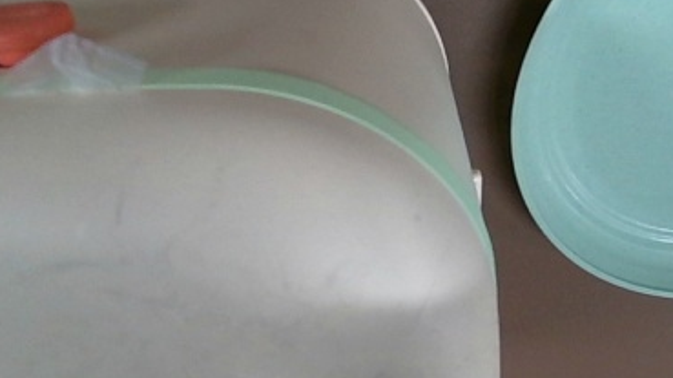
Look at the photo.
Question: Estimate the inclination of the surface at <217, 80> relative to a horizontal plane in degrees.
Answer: 88

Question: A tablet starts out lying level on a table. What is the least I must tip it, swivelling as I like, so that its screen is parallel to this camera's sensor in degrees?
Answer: 34

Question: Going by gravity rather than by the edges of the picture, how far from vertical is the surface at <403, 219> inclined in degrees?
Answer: 32

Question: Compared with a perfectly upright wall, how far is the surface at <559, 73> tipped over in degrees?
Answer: 63

